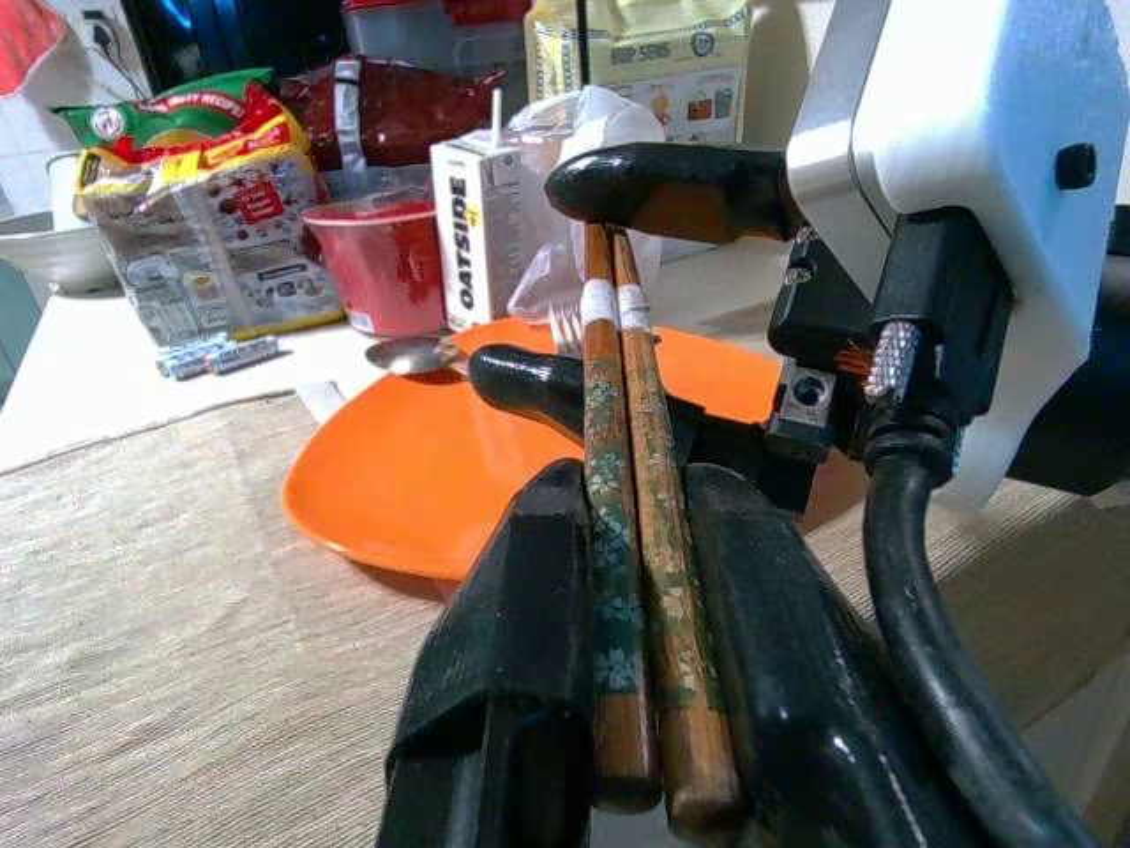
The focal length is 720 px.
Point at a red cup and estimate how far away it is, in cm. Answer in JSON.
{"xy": [378, 242], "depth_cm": 45.4}
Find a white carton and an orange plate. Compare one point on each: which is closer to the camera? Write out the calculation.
White carton: at (477, 175), depth ≈ 40.6 cm
Orange plate: at (406, 481), depth ≈ 31.0 cm
Compare the depths: 31.0 < 40.6
Answer: orange plate
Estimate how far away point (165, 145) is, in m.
0.522
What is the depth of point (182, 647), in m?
0.241
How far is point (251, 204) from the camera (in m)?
0.485
